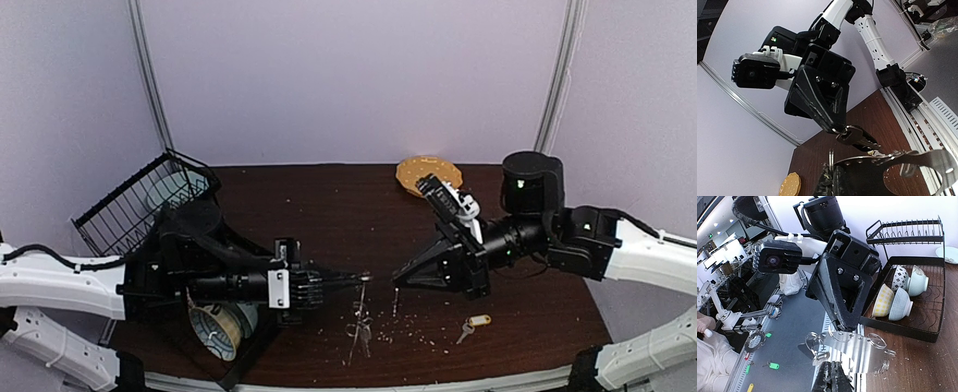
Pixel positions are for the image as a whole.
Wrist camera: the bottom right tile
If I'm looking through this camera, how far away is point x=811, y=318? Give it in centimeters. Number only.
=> 59.4
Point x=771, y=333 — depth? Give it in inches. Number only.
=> 23.9
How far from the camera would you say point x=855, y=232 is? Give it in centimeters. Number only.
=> 64.9
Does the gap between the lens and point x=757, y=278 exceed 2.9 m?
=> yes
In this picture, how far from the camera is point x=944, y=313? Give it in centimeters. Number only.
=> 35.2
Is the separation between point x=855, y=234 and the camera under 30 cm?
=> no
